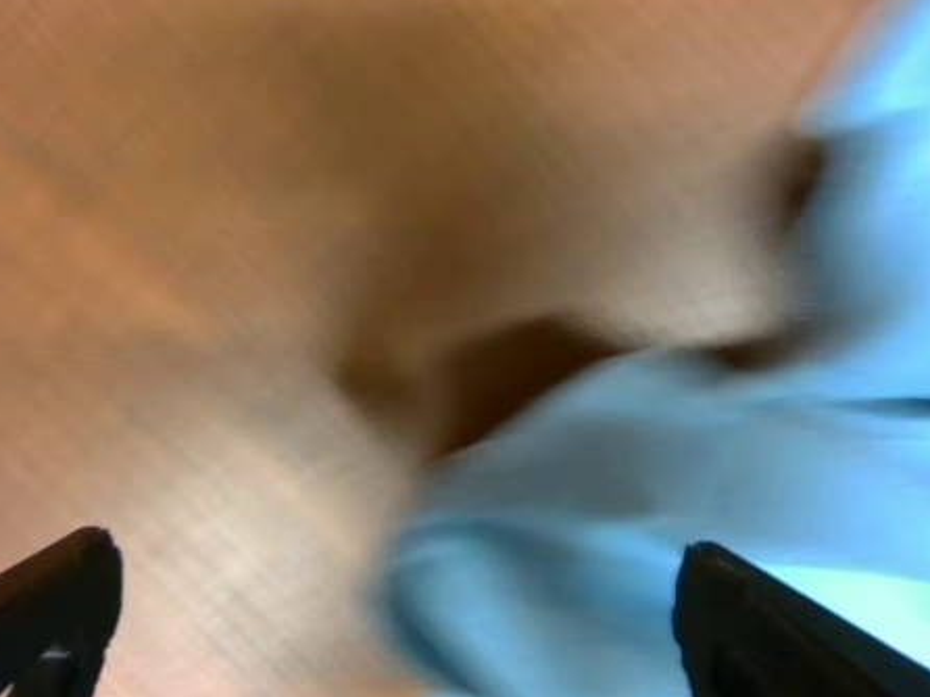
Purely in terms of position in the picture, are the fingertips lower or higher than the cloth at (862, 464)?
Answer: lower
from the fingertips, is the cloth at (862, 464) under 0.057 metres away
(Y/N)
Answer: N
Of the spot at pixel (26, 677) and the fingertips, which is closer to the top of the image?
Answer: the fingertips
